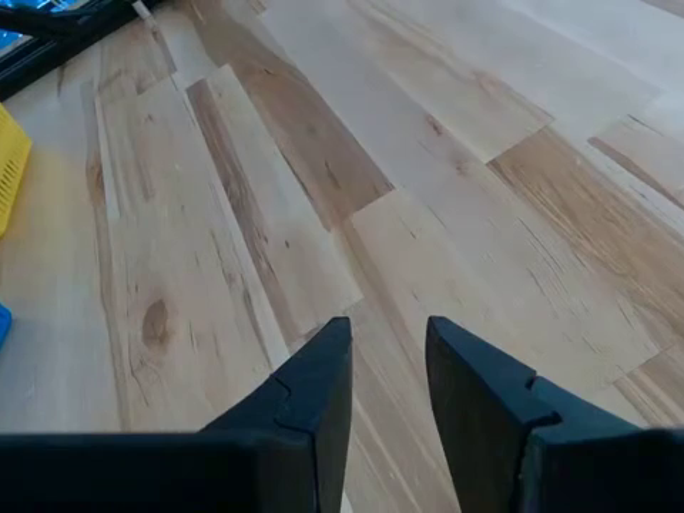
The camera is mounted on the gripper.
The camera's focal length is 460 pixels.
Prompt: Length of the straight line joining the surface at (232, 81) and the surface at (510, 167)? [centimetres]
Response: 25 cm.

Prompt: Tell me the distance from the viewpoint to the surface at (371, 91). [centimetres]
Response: 31 cm.

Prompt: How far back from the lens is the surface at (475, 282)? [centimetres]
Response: 20 cm.

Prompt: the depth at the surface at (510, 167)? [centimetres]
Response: 23 cm.

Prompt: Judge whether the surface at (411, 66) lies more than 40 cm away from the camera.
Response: No.

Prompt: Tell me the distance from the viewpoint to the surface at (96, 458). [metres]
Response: 0.04 m.

